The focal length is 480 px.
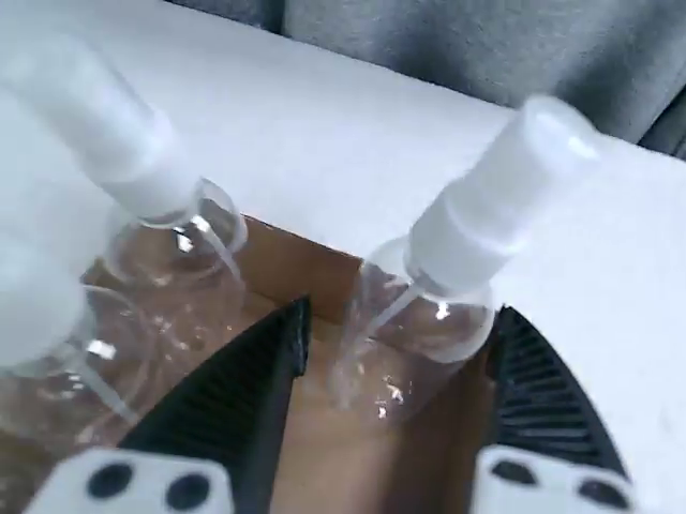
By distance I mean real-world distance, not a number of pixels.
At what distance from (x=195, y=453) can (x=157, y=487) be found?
0.043ft

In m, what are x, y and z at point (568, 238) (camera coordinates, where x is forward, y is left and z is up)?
(0.283, -0.126, 0.011)

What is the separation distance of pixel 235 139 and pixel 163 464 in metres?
0.259

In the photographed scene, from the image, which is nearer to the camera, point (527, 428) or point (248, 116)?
point (527, 428)

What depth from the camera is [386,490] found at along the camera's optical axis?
193 mm

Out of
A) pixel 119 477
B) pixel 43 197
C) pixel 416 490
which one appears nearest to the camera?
pixel 119 477

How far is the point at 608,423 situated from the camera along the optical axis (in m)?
0.219

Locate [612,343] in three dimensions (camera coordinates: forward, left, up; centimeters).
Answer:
(24.4, -13.0, -4.3)

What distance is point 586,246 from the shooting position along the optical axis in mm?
280

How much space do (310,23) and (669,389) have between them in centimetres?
30.1

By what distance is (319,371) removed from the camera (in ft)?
0.711

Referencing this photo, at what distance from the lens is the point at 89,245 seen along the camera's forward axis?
0.250 m

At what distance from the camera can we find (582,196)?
304 mm

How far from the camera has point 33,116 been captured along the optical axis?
11.85 inches

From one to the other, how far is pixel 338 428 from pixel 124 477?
0.140 metres

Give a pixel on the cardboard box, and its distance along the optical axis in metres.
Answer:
(289, 263), 0.204 metres

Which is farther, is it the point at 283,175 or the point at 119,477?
the point at 283,175

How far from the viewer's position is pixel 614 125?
320 mm
